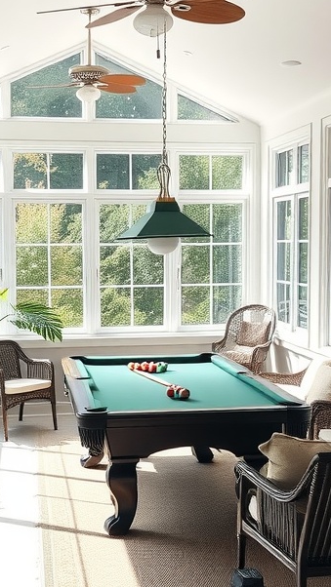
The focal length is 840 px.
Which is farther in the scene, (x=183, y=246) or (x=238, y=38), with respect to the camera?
(x=183, y=246)

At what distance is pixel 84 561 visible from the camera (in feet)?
14.6

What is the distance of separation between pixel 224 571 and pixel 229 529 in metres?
0.67

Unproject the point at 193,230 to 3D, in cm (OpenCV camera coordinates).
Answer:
(18, -41, 557)

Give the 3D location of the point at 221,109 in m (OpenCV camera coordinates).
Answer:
(0.58, -1.93, 8.98)

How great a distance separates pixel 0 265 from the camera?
8.56 meters

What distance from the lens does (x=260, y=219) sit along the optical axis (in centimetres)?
907

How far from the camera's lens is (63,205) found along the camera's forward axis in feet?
28.5

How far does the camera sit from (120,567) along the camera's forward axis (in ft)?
14.3

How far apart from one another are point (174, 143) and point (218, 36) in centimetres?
216

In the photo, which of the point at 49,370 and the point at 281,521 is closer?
the point at 281,521

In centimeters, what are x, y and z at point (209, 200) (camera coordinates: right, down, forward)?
(46, -99, 902)

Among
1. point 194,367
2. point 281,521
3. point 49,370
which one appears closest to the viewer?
point 281,521

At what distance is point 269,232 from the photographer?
8821 millimetres

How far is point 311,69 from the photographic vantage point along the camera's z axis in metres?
6.78

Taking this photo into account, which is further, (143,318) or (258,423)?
(143,318)

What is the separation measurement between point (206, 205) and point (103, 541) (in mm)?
4961

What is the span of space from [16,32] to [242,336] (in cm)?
357

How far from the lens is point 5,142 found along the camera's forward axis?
854cm

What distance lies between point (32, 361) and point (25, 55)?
2873 mm

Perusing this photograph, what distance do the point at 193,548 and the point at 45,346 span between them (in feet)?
13.9

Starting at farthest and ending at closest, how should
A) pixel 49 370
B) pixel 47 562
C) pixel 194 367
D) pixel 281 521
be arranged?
1. pixel 49 370
2. pixel 194 367
3. pixel 47 562
4. pixel 281 521

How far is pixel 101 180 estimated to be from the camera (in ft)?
28.8
